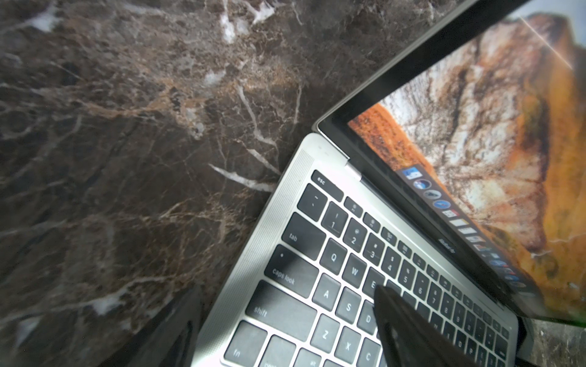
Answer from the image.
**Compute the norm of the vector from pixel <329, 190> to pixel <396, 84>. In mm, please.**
64

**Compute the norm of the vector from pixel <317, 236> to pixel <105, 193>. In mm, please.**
105

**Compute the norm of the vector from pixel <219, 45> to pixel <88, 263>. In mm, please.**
113

